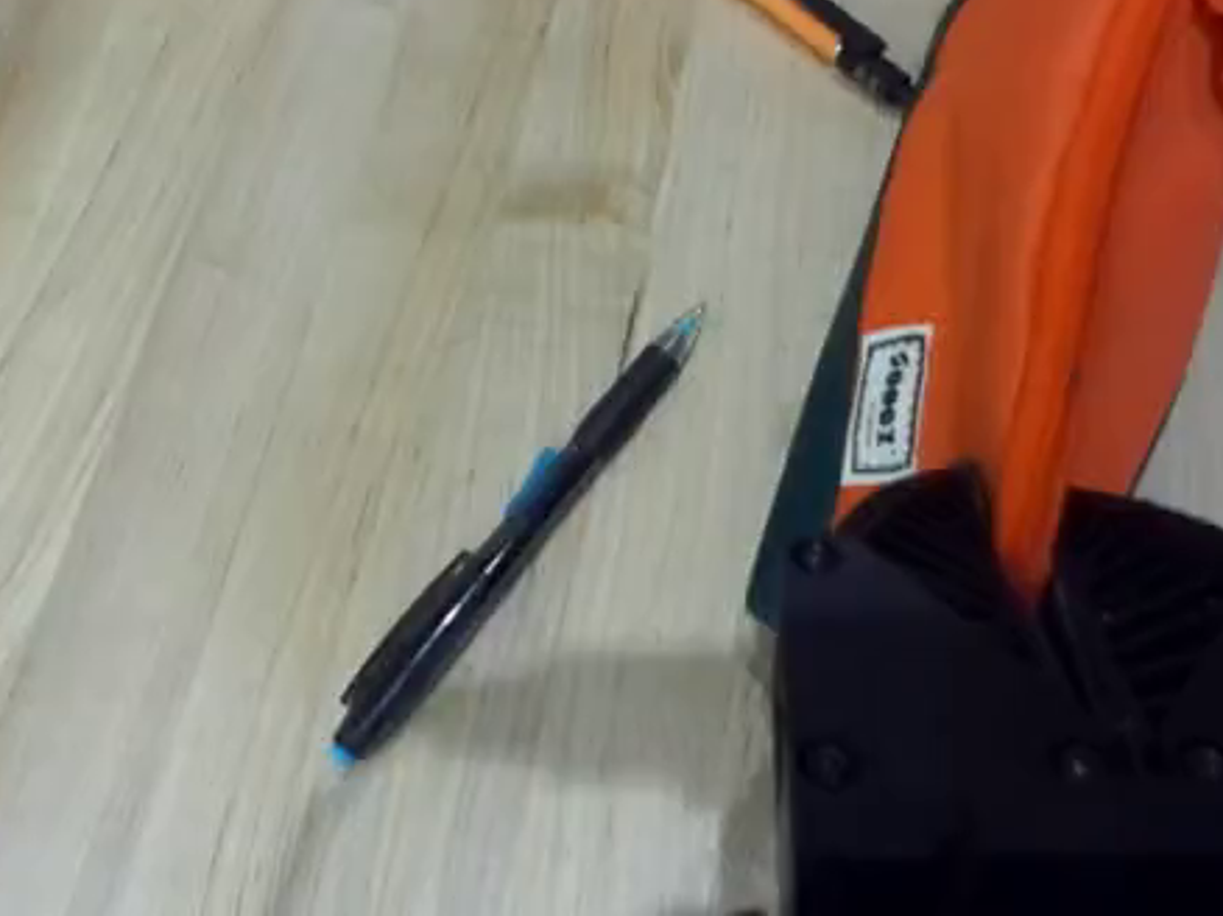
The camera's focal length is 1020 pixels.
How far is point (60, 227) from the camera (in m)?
0.305
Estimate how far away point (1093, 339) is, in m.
0.202
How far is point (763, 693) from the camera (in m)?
0.252
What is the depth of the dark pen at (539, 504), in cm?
25.7
